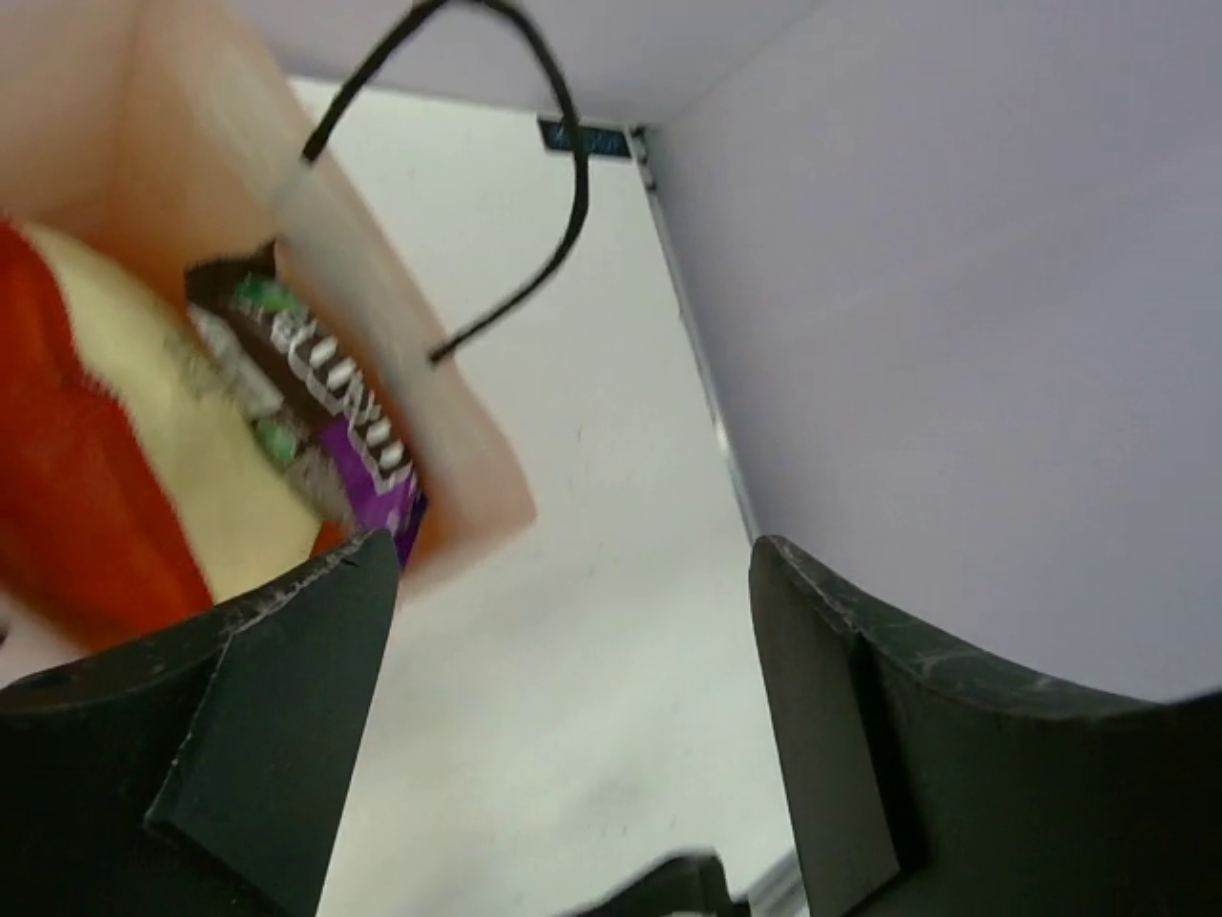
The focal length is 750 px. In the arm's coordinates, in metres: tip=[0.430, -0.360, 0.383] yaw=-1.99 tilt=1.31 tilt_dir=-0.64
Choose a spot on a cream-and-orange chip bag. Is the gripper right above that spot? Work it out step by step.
Cream-and-orange chip bag: at (134, 459)
Where the gripper would land: (178, 661)
Gap right in the image ≈ -0.064 m
Gap up in the image ≈ 0.040 m
Image right, in the arm's axes = (cos(yaw), sin(yaw)) = (cos(-1.99), sin(-1.99)) = (-0.407, -0.913)
Image up, in the arm's axes = (-sin(yaw), cos(yaw)) = (0.913, -0.407)
Move = gap right * image right + gap up * image up = -0.064 * (-0.407, -0.913) + 0.040 * (0.913, -0.407) = (0.063, 0.042) m
Goal = tip + move = (0.430, -0.360) + (0.063, 0.042) = (0.493, -0.318) m
Length of the move = sqrt(0.063^2 + 0.042^2) = 0.076 m
Lined up (within 0.02 m)? 0.076 >= 0.02, so no
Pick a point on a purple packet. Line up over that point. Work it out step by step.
Purple packet: at (325, 392)
Where the gripper would land: (178, 661)
Gap right in the image ≈ -0.014 m, ignoring height (the point only appears right of the landing spot because of the viewpoint)
Gap up in the image ≈ 0.074 m
Image right, in the arm's axes = (cos(yaw), sin(yaw)) = (cos(-1.99), sin(-1.99)) = (-0.407, -0.913)
Image up, in the arm's axes = (-sin(yaw), cos(yaw)) = (0.913, -0.407)
Move = gap right * image right + gap up * image up = -0.014 * (-0.407, -0.913) + 0.074 * (0.913, -0.407) = (0.073, -0.017) m
Goal = tip + move = (0.430, -0.360) + (0.073, -0.017) = (0.503, -0.377) m
Length of the move = sqrt(0.073^2 + (-0.017)^2) = 0.075 m
Lined up before moving (within 0.02 m)? 0.075 >= 0.02, so no
